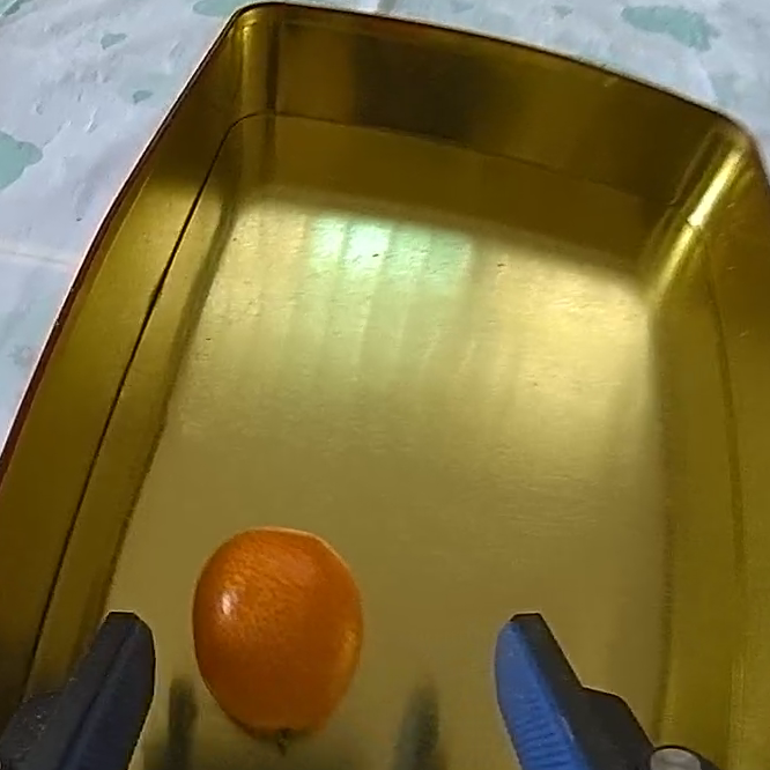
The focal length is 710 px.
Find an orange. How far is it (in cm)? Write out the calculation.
Position in the image: (275, 616)
Edge pixels: (193, 632), (361, 632)
Size in pixels = 361 - 193 = 168 px
Real size ≈ 3.2 cm
Distance = focal length · real size / size in pixels = 710 · 3.2 / 168 = 13.5 cm
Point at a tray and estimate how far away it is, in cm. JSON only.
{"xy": [468, 308], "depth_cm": 20.5}
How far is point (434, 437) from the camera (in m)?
0.18
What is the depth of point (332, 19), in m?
0.20
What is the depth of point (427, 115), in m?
0.22
